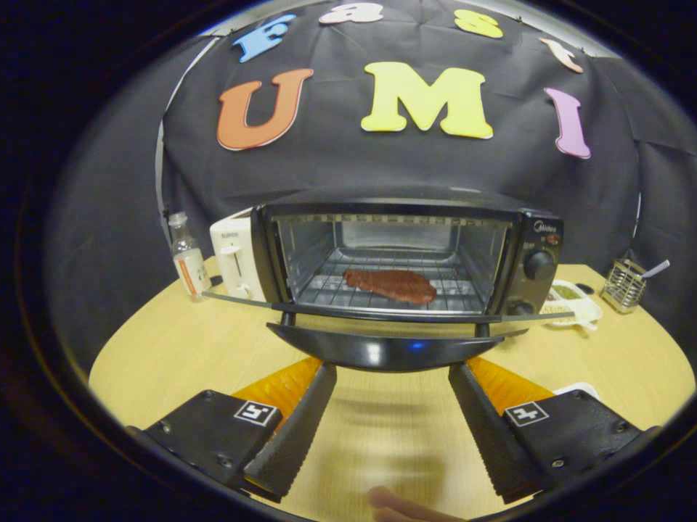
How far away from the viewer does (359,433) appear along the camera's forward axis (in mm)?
163

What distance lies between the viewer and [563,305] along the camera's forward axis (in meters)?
0.270

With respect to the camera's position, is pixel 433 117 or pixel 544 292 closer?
pixel 544 292

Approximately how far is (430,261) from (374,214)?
0.754ft

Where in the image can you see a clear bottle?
(187,257)

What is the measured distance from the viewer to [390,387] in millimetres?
218

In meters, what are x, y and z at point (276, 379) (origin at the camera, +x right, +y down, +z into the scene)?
(-0.043, 0.072, 0.107)

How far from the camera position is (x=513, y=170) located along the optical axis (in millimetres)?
465

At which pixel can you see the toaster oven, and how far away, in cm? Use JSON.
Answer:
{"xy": [405, 254], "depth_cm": 44.1}

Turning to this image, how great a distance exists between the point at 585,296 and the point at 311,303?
1.642ft

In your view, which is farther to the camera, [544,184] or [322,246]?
[544,184]

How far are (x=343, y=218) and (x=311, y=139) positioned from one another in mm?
449

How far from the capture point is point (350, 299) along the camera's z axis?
12.20 inches

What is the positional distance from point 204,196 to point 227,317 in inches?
19.50

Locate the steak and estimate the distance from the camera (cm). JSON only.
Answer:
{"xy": [390, 286], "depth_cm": 29.9}

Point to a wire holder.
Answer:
(624, 286)

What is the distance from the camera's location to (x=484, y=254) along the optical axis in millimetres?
265

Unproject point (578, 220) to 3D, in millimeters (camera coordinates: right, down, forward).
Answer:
(715, -162, 457)

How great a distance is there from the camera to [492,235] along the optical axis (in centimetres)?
23.7

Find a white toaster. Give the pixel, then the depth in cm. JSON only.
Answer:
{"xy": [237, 262], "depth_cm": 34.6}

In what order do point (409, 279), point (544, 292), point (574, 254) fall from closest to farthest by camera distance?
point (544, 292), point (409, 279), point (574, 254)

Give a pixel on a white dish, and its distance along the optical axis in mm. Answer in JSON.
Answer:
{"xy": [576, 305], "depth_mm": 257}

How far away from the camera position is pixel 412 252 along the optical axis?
1.459 feet
